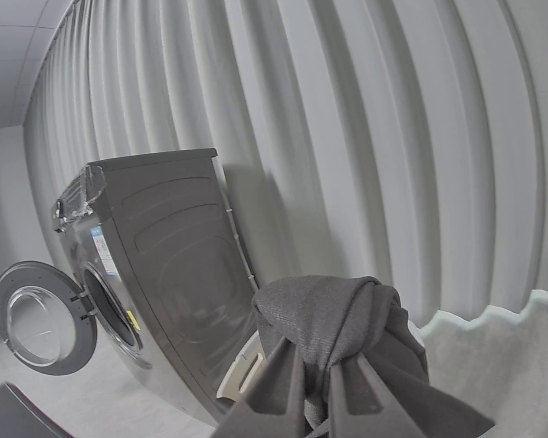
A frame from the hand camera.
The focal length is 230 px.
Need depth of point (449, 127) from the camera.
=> 0.508 m
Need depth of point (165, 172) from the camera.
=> 0.574 m
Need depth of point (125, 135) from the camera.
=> 1.197 m
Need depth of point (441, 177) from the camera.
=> 0.579 m
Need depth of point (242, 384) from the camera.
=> 0.447 m
